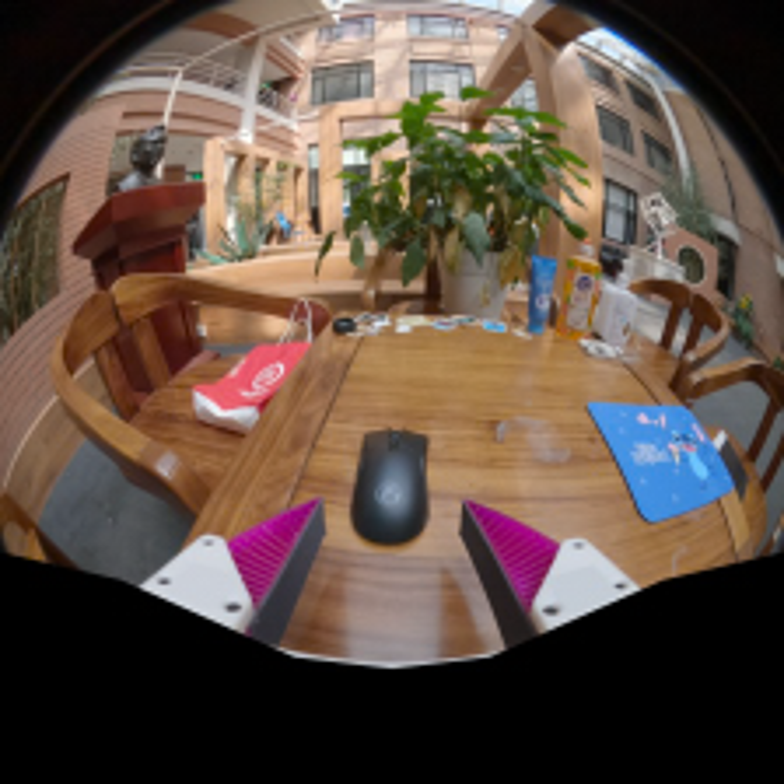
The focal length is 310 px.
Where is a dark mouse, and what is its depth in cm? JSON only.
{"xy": [390, 491], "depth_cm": 22.3}
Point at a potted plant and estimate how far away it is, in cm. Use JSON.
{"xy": [470, 204], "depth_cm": 82.4}
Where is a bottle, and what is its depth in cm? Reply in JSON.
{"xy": [582, 274], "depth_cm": 48.9}
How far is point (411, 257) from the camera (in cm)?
86.3
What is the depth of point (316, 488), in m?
0.262
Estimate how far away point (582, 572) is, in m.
0.073
